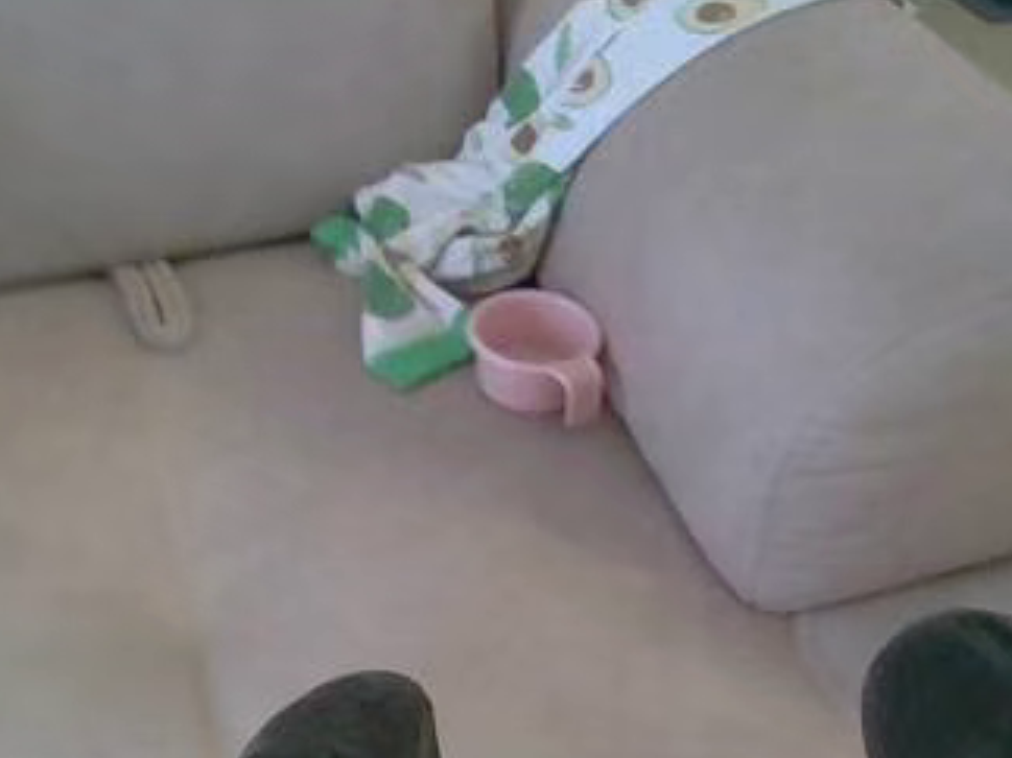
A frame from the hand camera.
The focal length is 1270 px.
Input: What's the length of the vector from the sofa backrest @ (130, 36) to the pink cup @ (531, 339)? Use a full sentence.
Output: The sofa backrest @ (130, 36) and the pink cup @ (531, 339) are 33 centimeters apart.
Input: Looking at the pink cup @ (531, 339), how wide is it? Use a full sentence.
Output: The pink cup @ (531, 339) is approximately 7 centimeters in width.
Input: Along the viewing direction, how far away is the pink cup @ (531, 339)? Use a full sentence.
Output: Looking through the camera, the pink cup @ (531, 339) is about 75 centimeters away.
